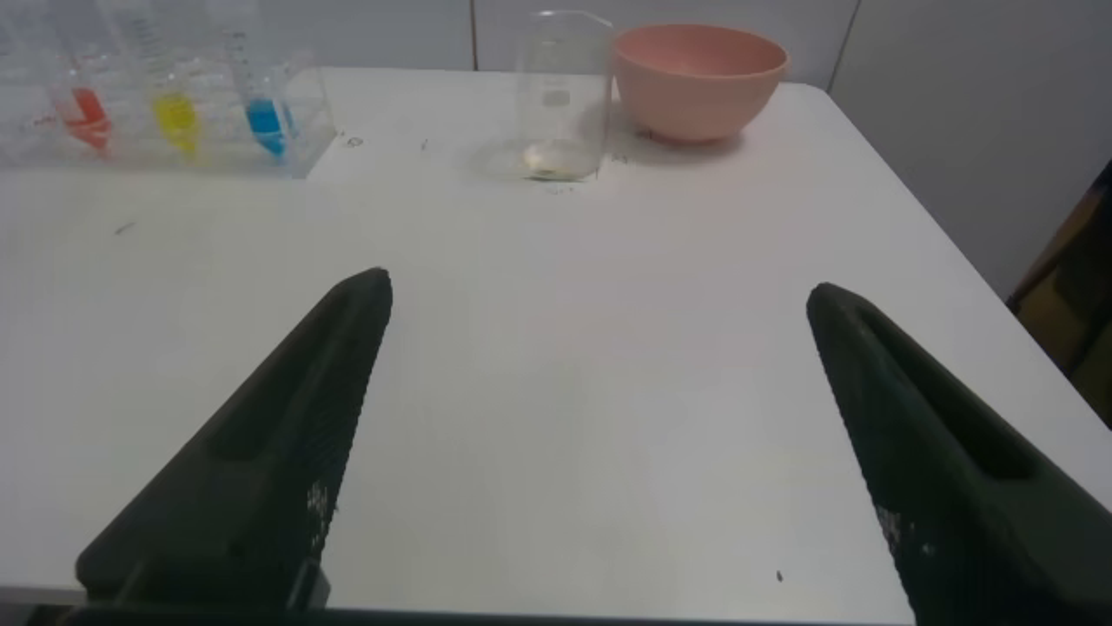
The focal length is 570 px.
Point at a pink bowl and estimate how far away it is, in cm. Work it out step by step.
Location: (685, 77)
Opposite edges: (617, 83), (775, 83)
Span in the image = 775 − 617 = 158 px
True span ≈ 12.4 cm
Distance = focal length × true span ÷ span in the image = 570 × 12.4 ÷ 158 = 44.7 cm
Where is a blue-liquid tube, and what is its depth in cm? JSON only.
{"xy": [240, 33], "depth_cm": 38.4}
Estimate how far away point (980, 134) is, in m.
0.678
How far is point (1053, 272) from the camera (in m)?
1.052
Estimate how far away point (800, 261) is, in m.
0.374
